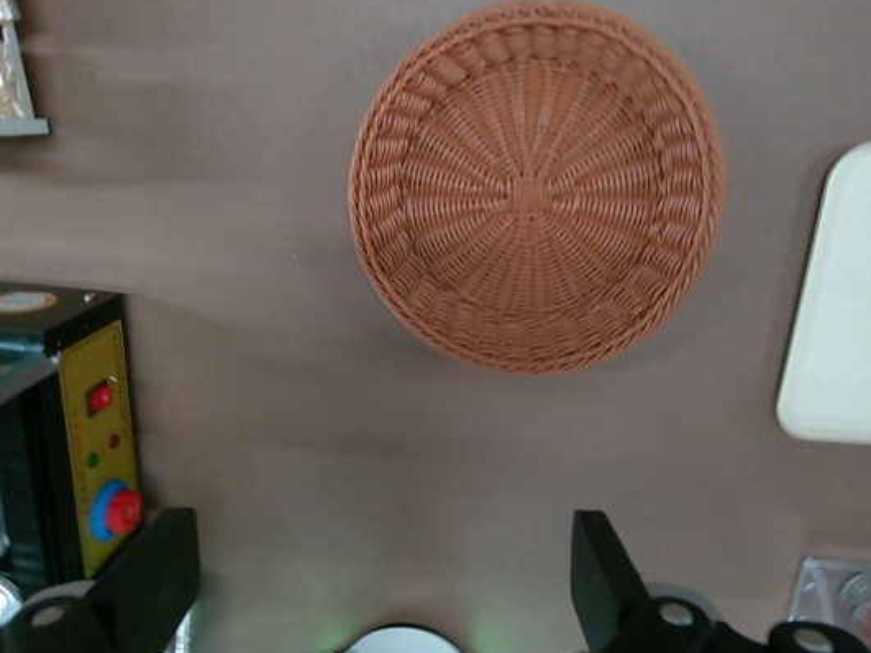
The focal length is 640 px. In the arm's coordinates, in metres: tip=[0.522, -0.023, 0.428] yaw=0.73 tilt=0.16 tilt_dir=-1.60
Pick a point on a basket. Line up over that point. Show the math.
Basket: at (537, 179)
Spot straight below the gripper: (471, 244)
Gap right in the image ≈ 0.055 m
Gap up in the image ≈ 0.057 m
Image right, in the arm's axes = (cos(yaw), sin(yaw)) = (cos(0.73), sin(0.73)) = (0.745, 0.667)
Image up, in the arm's axes = (-sin(yaw), cos(yaw)) = (-0.667, 0.745)
Move = gap right × image right + gap up × image up = 0.055 × (0.745, 0.667) + 0.057 × (-0.667, 0.745) = (0.003, 0.079) m
Goal = tip + move = (0.522, -0.023) + (0.003, 0.079) = (0.525, 0.056) m
Distance to move = √(0.003² + 0.079²) = 0.079 m
Lined up before moving (within 0.02 m)? 0.079 ≥ 0.02, so no
